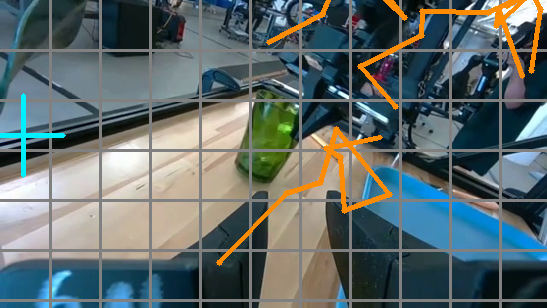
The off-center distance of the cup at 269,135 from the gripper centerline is 0.02 m to the left.
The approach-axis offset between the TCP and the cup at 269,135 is 0.26 m.
